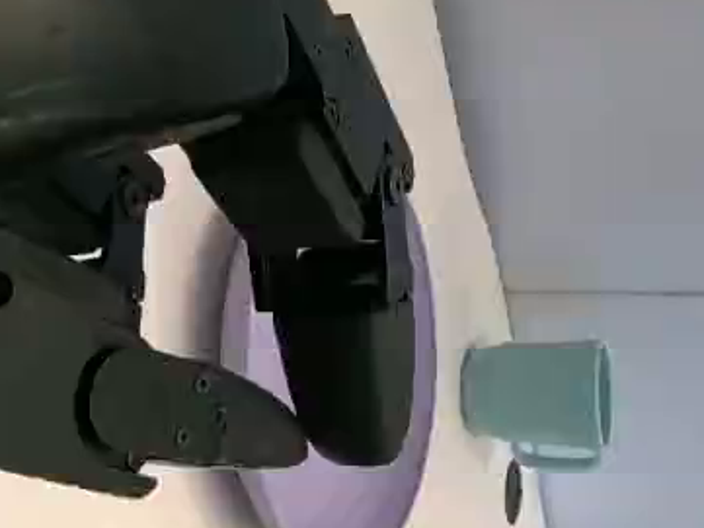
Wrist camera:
- What's the z-distance of the spot at pixel 582,513 from the camera? Round it. Spell it out.
- Seventy-seven centimetres
- Could you estimate how far the spot at pixel 447,386 is from the camera? Round it. Spell it out.
- Fifty-five centimetres
- How much distance separates the camera from the spot at pixel 357,503? Round it. Spell it out.
- Thirty-eight centimetres
- Looking at this photo, what's the depth of the spot at pixel 562,433? Round it. Spell it out.
- Fifty-three centimetres
- For this image, determine the depth of the spot at pixel 543,318. Round it. Spell it out.
- Sixty-eight centimetres
- Compared to the spot at pixel 550,423, how much farther from the lens is the spot at pixel 508,195? Round it. Spell it out.
- Ten centimetres
- Find the real distance, not the image one, between the spot at pixel 550,423 and the spot at pixel 357,503. Round it. Spell it out.
- Twenty centimetres
